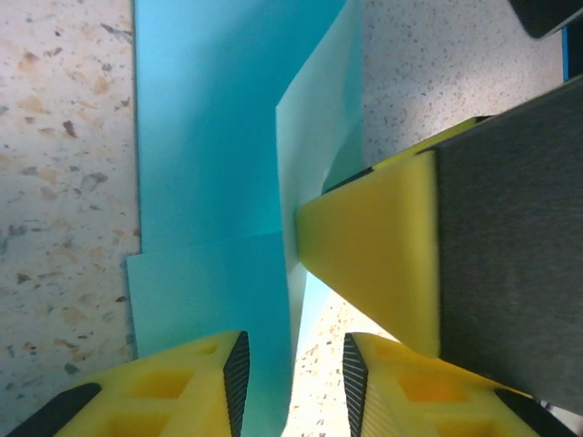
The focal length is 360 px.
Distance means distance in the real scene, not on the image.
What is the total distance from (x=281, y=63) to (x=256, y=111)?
2.1 centimetres

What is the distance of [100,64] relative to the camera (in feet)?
0.264

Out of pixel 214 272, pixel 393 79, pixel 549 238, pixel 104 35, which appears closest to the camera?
pixel 549 238

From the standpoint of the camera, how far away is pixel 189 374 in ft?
0.226

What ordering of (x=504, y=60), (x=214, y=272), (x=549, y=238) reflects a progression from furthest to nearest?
(x=504, y=60), (x=214, y=272), (x=549, y=238)

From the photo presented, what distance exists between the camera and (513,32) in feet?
0.972

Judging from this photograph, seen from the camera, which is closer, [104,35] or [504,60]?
[104,35]

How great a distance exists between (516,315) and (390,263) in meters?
0.021

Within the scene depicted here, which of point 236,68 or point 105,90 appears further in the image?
point 236,68

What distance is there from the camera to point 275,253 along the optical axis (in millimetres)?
118

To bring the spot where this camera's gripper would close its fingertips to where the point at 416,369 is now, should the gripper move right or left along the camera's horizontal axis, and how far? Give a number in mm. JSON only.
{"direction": "right", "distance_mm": 24}

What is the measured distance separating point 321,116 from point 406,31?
85mm

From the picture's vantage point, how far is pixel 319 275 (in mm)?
85

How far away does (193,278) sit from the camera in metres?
0.098

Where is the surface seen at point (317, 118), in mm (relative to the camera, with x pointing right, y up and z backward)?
(9, 36, -128)

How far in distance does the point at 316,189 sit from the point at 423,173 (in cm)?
6.9

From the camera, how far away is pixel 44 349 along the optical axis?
0.245ft

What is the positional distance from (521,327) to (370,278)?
26mm

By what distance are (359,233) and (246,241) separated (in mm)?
48

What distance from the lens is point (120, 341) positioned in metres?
0.085

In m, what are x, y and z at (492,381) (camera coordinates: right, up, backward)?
(0.037, -0.030, -0.064)

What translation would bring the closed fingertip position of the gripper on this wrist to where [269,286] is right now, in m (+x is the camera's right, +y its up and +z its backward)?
(-0.009, 0.012, -0.023)

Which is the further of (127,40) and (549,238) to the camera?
(127,40)

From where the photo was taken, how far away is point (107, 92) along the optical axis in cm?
8.2

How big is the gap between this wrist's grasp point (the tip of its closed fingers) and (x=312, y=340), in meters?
0.042

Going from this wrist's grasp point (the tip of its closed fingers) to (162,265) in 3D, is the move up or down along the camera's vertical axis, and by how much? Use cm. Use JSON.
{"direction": "up", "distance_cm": 2.2}

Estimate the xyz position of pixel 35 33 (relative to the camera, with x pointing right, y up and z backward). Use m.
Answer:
(-0.053, 0.038, -0.072)
